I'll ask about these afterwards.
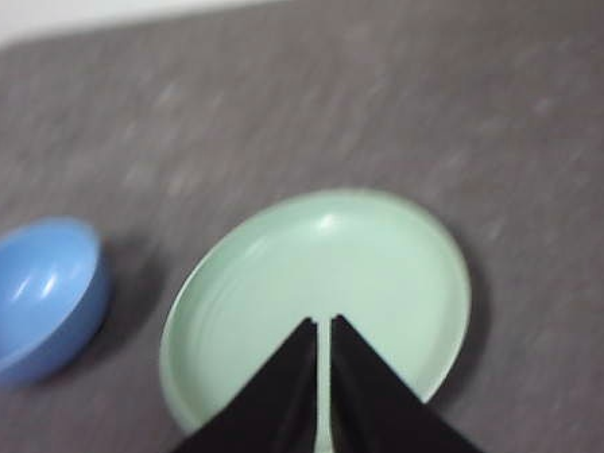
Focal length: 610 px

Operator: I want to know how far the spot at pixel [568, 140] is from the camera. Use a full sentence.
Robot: The z-distance from the camera to the spot at pixel [568, 140] is 439 mm.
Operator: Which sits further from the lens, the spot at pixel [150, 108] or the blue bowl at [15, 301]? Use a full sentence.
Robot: Between the blue bowl at [15, 301] and the spot at pixel [150, 108], the object deeper in the scene is the spot at pixel [150, 108].
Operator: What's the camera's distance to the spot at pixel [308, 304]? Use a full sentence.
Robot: The distance between the lens and the spot at pixel [308, 304] is 416 mm.
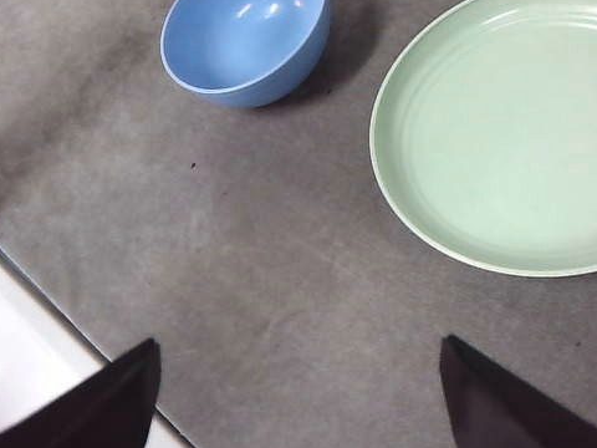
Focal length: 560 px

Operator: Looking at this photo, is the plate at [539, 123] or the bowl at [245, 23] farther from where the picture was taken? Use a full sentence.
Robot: Between the plate at [539, 123] and the bowl at [245, 23], the greater distance from the camera belongs to the bowl.
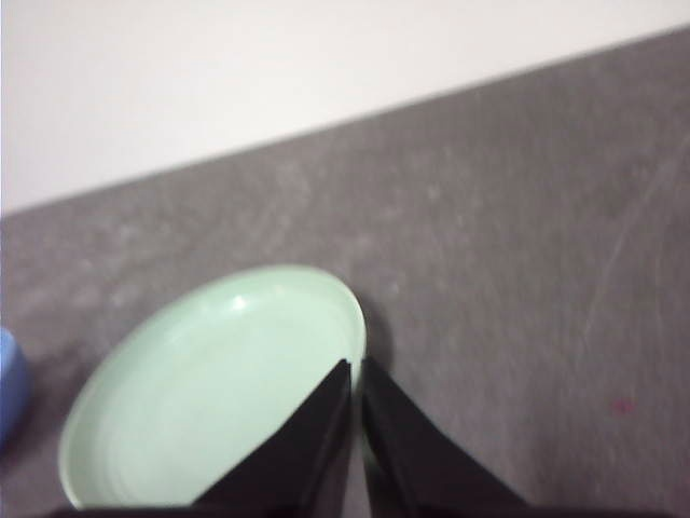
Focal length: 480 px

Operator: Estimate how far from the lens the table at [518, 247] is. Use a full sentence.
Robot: Along the camera's viewing axis, the table at [518, 247] is 350 mm out.
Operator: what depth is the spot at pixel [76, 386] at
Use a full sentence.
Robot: In this image, the depth of the spot at pixel [76, 386] is roughly 386 mm.
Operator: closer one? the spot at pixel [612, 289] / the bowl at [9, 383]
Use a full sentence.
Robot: When the spot at pixel [612, 289] and the bowl at [9, 383] are compared by distance to the camera, the closer is the spot at pixel [612, 289].
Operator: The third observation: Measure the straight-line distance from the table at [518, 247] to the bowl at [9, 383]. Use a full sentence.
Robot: The distance of the table at [518, 247] from the bowl at [9, 383] is about 369 mm.
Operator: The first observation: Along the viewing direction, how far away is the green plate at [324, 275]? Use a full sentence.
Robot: The distance between the lens and the green plate at [324, 275] is 427 mm.
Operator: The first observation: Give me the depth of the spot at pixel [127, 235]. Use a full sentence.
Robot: The spot at pixel [127, 235] appears at a camera distance of 536 mm.
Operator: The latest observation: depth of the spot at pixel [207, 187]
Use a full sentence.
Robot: The depth at the spot at pixel [207, 187] is 672 mm.
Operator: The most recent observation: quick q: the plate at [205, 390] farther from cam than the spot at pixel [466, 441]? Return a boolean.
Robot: True
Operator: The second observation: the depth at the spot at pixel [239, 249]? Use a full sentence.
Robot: In camera coordinates, the spot at pixel [239, 249] has a depth of 399 mm.
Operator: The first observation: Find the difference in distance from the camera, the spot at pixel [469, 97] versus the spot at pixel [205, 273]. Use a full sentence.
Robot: Subtracting the depth of the spot at pixel [205, 273] from that of the spot at pixel [469, 97] gives 67 mm.
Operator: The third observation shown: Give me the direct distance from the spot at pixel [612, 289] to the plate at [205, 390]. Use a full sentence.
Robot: The spot at pixel [612, 289] and the plate at [205, 390] sit about 267 mm from each other.
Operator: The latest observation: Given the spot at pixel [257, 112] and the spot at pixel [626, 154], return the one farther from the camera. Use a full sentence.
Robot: Measured from the camera, the farther of the spot at pixel [257, 112] and the spot at pixel [626, 154] is the spot at pixel [257, 112].
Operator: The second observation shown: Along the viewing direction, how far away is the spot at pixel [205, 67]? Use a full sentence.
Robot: The spot at pixel [205, 67] lies at roughly 448 mm from the camera.
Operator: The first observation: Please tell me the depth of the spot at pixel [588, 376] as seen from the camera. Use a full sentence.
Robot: The depth at the spot at pixel [588, 376] is 325 mm.
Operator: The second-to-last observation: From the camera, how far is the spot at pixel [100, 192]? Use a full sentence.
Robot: Seen from the camera, the spot at pixel [100, 192] lies at a depth of 475 mm.
